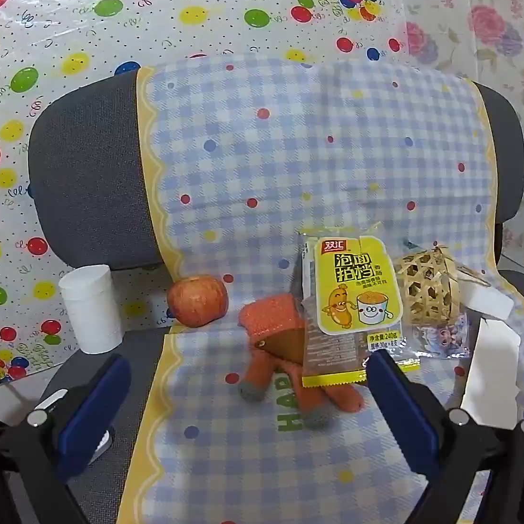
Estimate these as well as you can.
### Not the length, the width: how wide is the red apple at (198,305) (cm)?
About 8.1 centimeters

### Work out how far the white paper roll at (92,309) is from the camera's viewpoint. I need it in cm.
About 33.2 centimeters

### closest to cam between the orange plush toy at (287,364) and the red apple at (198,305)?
The orange plush toy

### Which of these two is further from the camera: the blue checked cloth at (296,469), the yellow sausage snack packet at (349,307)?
The yellow sausage snack packet

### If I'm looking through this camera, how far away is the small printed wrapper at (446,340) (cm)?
About 28.1 centimeters

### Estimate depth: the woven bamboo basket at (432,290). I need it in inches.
About 10.0 inches

